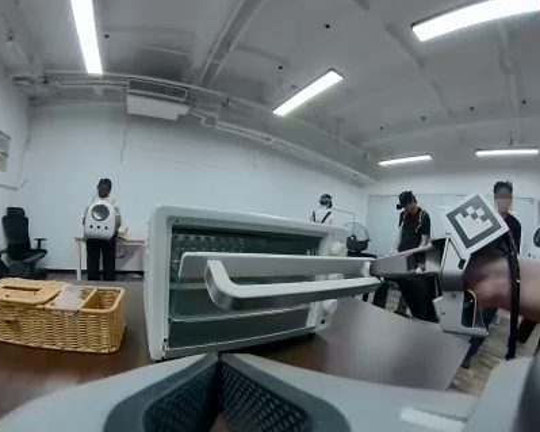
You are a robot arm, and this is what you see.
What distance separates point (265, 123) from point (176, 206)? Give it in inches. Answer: 169.2 inches
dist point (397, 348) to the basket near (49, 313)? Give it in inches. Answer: 30.1 inches
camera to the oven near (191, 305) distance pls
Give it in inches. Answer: 11.4 inches
